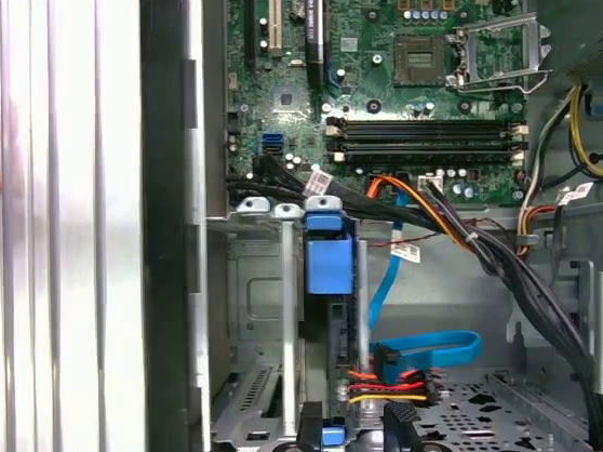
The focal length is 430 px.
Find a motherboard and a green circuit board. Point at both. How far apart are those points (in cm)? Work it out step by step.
Motherboard: pixel (348, 81), depth ≈ 35.3 cm
Green circuit board: pixel (271, 97), depth ≈ 35.1 cm
Difference in the image plane ≈ 6.5 cm
Depth difference = 35.3 - 35.1 = 0.2 cm
Straight-line distance = √(difference in the image plane² + depth difference²) = √(6.5² + 0.2²) = 6.5 cm
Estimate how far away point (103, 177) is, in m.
0.37
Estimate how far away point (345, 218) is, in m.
0.22
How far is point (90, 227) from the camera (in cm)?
37.0
